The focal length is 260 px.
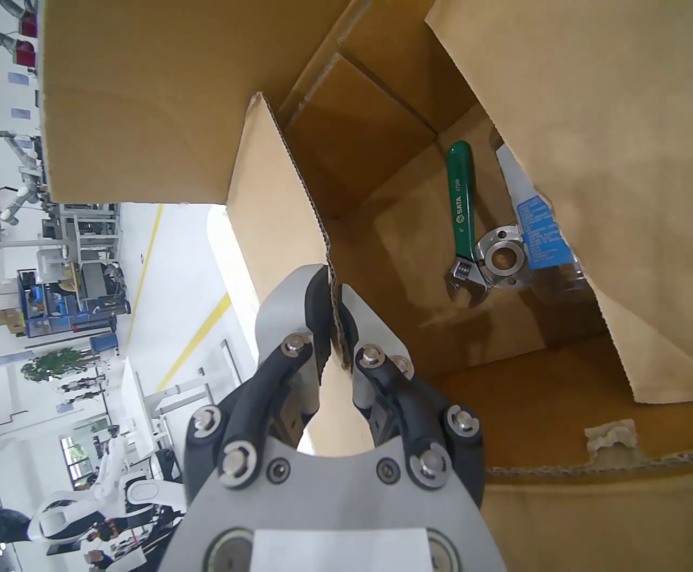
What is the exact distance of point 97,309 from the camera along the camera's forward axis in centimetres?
389.9

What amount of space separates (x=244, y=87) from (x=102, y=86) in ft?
0.217

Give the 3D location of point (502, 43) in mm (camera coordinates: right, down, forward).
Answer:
(79, -117, 113)

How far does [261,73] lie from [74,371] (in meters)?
6.108

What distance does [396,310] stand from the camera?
1.023 ft

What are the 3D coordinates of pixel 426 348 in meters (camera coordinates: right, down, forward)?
(0.102, 0.068, 0.294)

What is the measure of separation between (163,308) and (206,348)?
109.3cm

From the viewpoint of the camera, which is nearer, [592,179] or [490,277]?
[592,179]

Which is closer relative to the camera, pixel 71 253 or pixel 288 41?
pixel 288 41

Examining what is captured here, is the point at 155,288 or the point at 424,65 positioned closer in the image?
the point at 424,65

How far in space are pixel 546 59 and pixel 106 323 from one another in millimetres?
5777

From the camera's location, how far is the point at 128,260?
3679mm

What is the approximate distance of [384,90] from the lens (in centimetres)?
17.4

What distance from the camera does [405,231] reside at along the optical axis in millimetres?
289

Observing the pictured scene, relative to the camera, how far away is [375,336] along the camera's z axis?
0.326 ft

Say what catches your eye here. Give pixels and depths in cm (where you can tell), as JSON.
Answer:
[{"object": "green-handled wrench", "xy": [459, 201], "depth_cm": 24.0}, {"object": "round metal flange", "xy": [502, 258], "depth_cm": 22.7}, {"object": "blue-and-white packet", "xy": [536, 233]}]

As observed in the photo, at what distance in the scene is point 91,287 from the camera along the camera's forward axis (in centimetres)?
387.2

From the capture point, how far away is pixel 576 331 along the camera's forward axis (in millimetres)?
203
